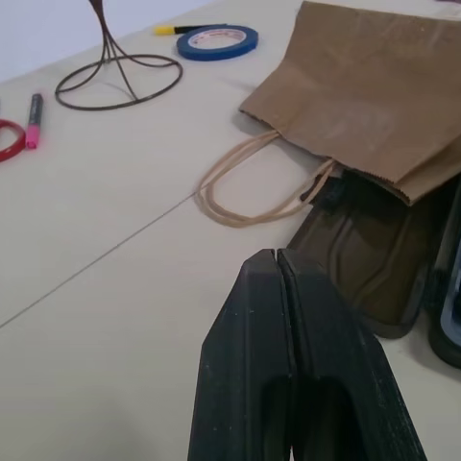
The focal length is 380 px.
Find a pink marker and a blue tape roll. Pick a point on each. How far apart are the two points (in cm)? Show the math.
Pink marker: at (36, 110), depth ≈ 41.2 cm
Blue tape roll: at (247, 37), depth ≈ 52.9 cm
Gap across the image ≈ 27.1 cm
Depth gap = 52.9 - 41.2 = 11.7 cm
Distance = sqrt(gap across the image^2 + depth gap^2) = sqrt(27.1^2 + 11.7^2) = 29.5 cm
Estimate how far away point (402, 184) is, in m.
0.245
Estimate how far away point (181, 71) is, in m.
0.476
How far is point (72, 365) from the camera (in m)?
0.202
